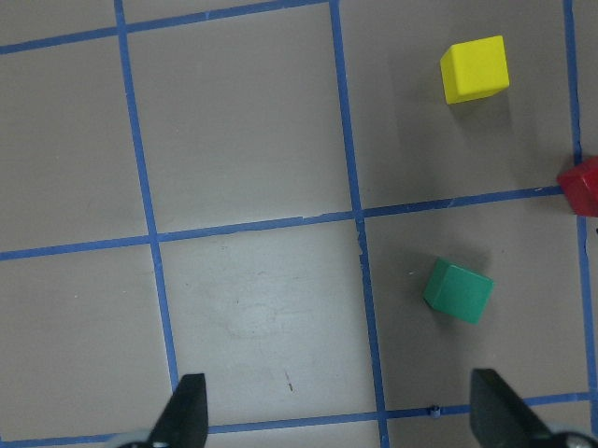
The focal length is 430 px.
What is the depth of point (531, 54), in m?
0.460
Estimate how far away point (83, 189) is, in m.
0.505
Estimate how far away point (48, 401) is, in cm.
53.3
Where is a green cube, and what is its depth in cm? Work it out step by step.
Pixel: (458, 291)
Edges: (429, 280), (486, 303)
Span in pixels = sqrt((486 - 429)**2 + (303 - 280)**2) = 61 px
True span ~ 6.1 cm
Distance from the camera = focal length * true span / span in pixels = 430 * 6.1 / 61 = 43.0 cm
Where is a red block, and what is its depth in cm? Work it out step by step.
Pixel: (577, 182)
Edges: (577, 165), (577, 214)
Span in pixels = 214 - 165 = 49 px
True span ~ 5.3 cm
Distance from the camera = focal length * true span / span in pixels = 430 * 5.3 / 49 = 46.5 cm
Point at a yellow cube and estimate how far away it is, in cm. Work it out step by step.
Pixel: (474, 70)
Edges: (442, 76), (505, 63)
Span in pixels = sqrt((505 - 442)**2 + (76 - 63)**2) = 64 px
True span ~ 6.1 cm
Distance from the camera = focal length * true span / span in pixels = 430 * 6.1 / 64 = 41.0 cm
